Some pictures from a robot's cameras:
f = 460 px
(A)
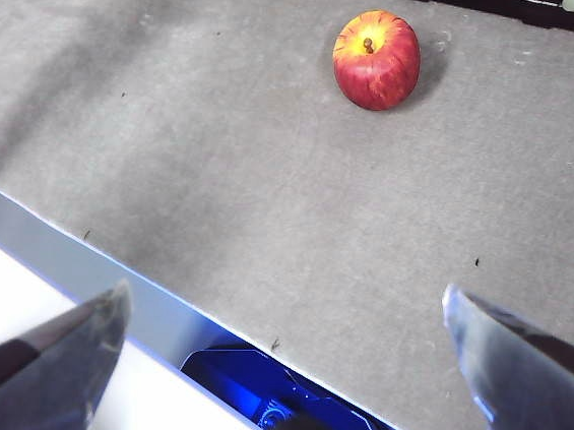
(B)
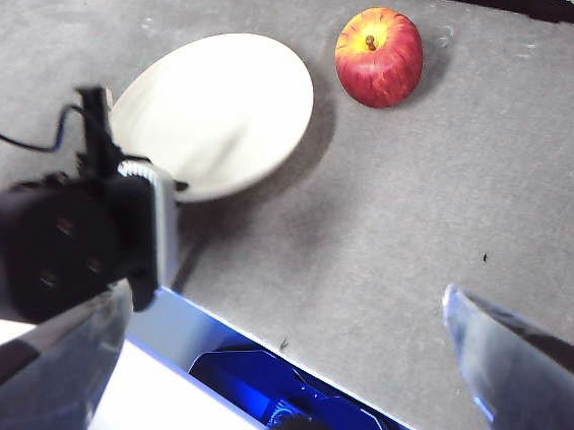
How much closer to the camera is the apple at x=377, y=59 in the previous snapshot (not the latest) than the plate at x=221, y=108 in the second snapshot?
10.7 cm.
